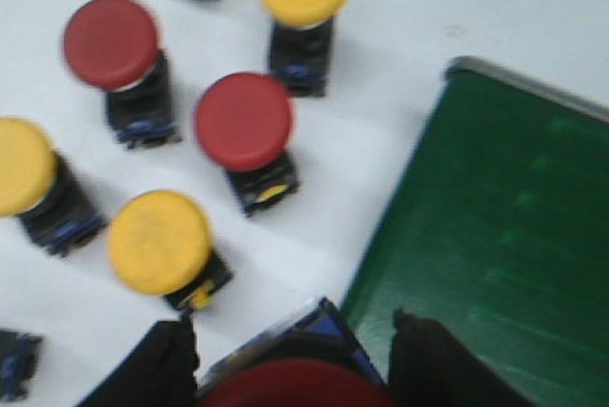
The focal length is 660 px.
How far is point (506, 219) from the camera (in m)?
0.241
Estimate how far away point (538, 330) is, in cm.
23.1
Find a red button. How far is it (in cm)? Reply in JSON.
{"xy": [245, 112], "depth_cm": 25.0}
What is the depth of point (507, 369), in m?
0.229
